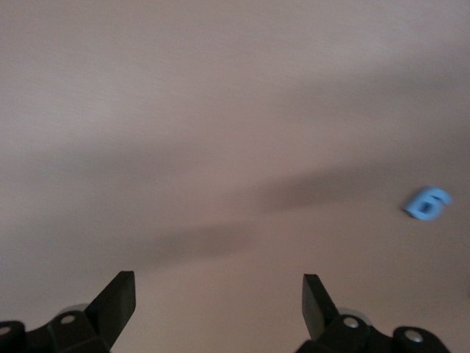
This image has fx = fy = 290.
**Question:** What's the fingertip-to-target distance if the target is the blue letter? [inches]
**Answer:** About 8.5 inches from the blue letter.

